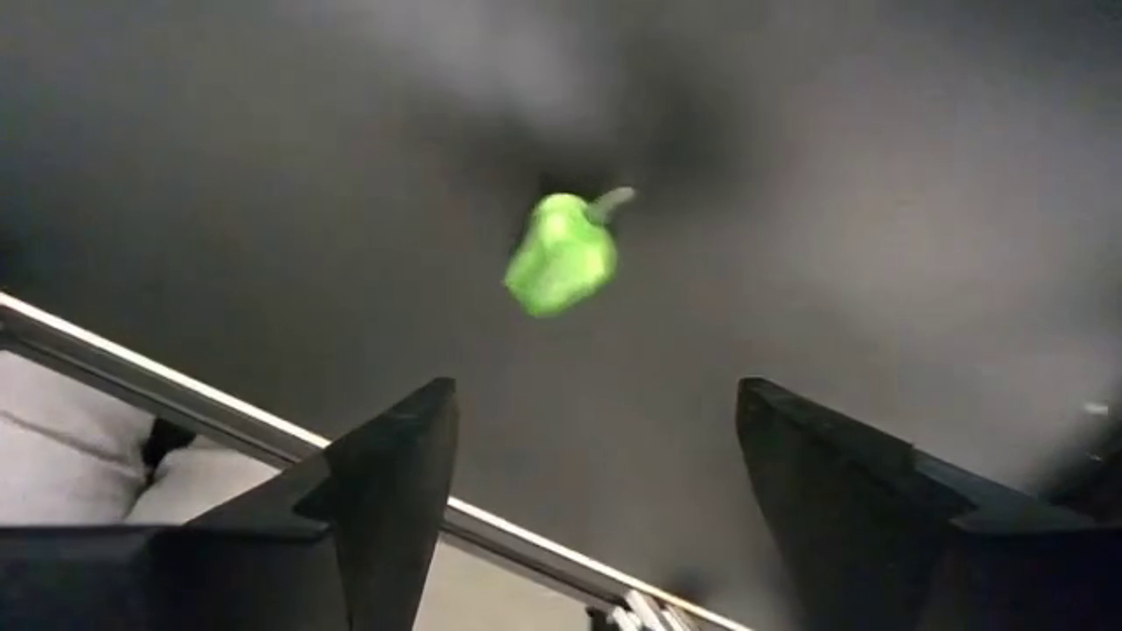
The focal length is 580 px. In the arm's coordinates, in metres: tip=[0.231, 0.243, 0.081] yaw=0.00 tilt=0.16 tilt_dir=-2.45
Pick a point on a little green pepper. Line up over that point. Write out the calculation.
Little green pepper: at (561, 258)
Going straight down, the gripper lands at: (624, 247)
Error right in the picture ≈ -0.017 m
Error up in the picture ≈ 0.006 m
Picture right, in the arm's axes = (cos(yaw), sin(yaw)) = (cos(0.00), sin(0.00)) = (1.000, 0.000)
Picture up, in the arm's axes = (-sin(yaw), cos(yaw)) = (0.000, 1.000)
Move = error right × picture right + error up × picture up = -0.017 × (1.000, 0.000) + 0.006 × (0.000, 1.000) = (-0.017, 0.006) m
Target = tip + move = (0.231, 0.243) + (-0.017, 0.006) = (0.214, 0.249) m
Distance to move = √((-0.017)² + 0.006²) = 0.018 m
Lined up before moving (within 0.02 m)? 0.018 < 0.02, so yes
